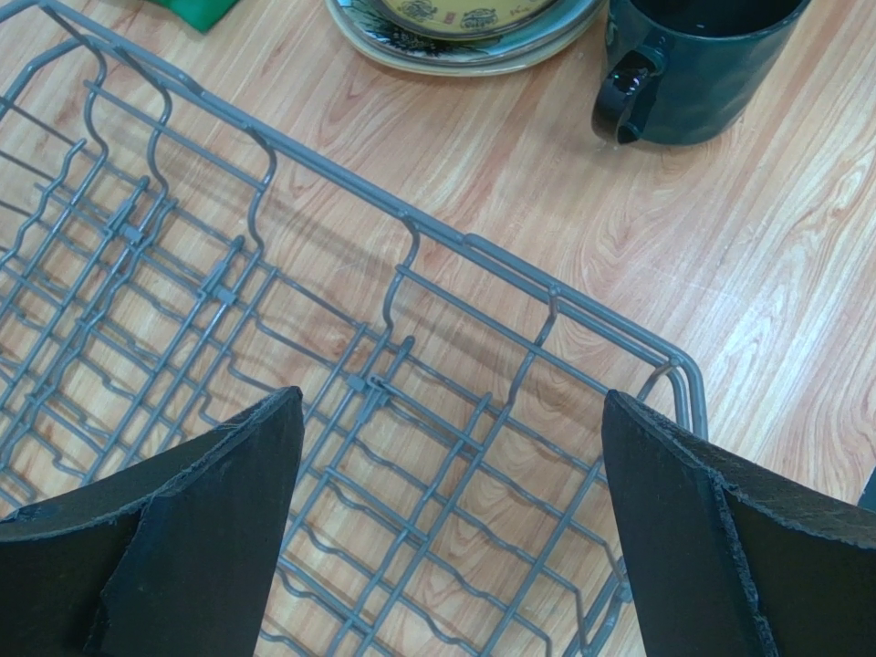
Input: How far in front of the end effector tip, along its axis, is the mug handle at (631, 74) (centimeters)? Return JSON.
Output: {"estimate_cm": 18.2}
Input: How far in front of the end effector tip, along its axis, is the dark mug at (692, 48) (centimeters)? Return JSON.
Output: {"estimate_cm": 18.0}
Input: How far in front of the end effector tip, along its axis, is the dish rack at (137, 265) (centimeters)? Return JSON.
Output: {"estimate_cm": 20.4}
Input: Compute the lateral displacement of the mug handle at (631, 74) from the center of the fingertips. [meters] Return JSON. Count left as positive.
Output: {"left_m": -0.079}
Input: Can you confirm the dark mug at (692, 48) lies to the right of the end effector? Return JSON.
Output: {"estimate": true}
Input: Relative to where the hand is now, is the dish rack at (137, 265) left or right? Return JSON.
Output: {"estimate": "left"}
